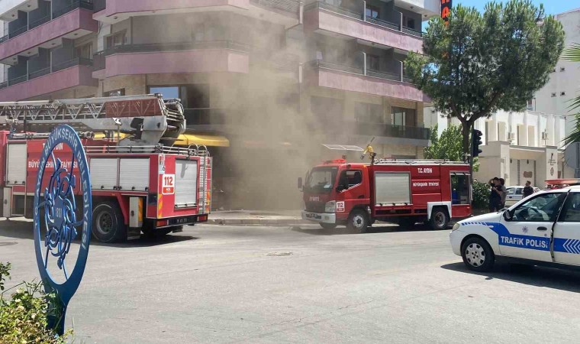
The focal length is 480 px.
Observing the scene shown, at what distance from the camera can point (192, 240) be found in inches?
439

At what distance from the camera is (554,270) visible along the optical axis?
759cm

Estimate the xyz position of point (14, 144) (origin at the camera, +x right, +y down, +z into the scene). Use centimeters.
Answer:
(-711, -70, 1249)

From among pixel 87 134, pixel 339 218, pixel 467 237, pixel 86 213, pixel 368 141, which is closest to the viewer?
pixel 86 213

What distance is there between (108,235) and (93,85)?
41.7ft

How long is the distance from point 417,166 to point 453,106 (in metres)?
6.18

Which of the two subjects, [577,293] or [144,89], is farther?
[144,89]

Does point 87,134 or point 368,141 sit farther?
point 368,141

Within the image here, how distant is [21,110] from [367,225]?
1040cm

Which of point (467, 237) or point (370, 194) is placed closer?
point (467, 237)

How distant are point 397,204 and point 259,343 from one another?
10357mm

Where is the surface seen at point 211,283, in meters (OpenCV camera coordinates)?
(-1.04, 1.47, 6.37)

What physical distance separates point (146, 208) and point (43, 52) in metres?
18.6

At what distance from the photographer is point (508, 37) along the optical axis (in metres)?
17.6

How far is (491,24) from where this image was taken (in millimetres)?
17859

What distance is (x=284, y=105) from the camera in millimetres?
19688

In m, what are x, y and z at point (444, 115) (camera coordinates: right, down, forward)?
(6.77, -2.46, 21.17)

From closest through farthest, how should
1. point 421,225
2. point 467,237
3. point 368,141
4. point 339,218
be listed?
1. point 467,237
2. point 339,218
3. point 421,225
4. point 368,141

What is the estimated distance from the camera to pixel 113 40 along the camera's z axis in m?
20.7

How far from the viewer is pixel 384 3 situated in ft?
82.5

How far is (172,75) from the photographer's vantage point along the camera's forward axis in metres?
19.2

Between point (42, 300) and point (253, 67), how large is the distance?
16.5m

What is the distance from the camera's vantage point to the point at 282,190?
19.7 m
